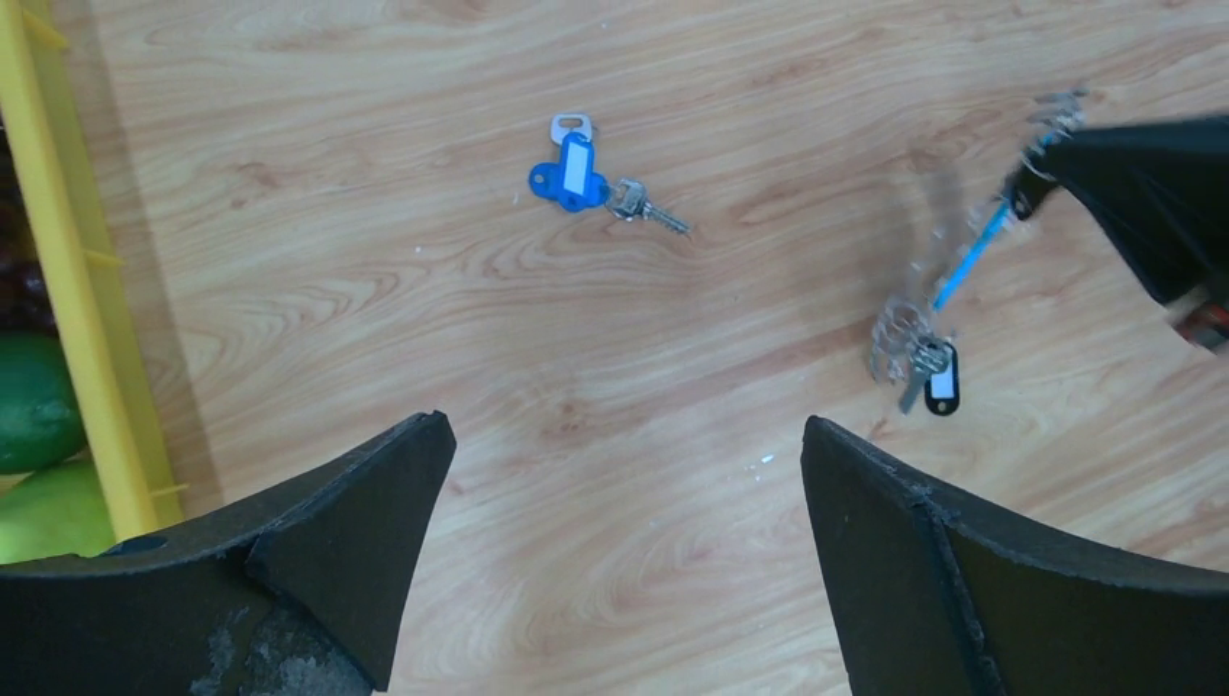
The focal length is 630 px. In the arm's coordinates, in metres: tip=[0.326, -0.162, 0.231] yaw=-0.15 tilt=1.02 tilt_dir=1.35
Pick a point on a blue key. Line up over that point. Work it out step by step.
Blue key: at (565, 181)
Going straight down, the gripper lands at: (574, 429)
Error right in the image: about -0.010 m
Error up in the image: about 0.144 m
Image right, in the arm's axes = (cos(yaw), sin(yaw)) = (cos(-0.15), sin(-0.15)) = (0.989, -0.149)
Image up, in the arm's axes = (-sin(yaw), cos(yaw)) = (0.149, 0.989)
Move = error right * image right + error up * image up = -0.010 * (0.989, -0.149) + 0.144 * (0.149, 0.989) = (0.012, 0.144) m
Target = tip + move = (0.326, -0.162) + (0.012, 0.144) = (0.338, -0.018) m
Length of the move = sqrt(0.012^2 + 0.144^2) = 0.144 m
Already lined up (within 0.02 m)? 0.144 >= 0.02, so no
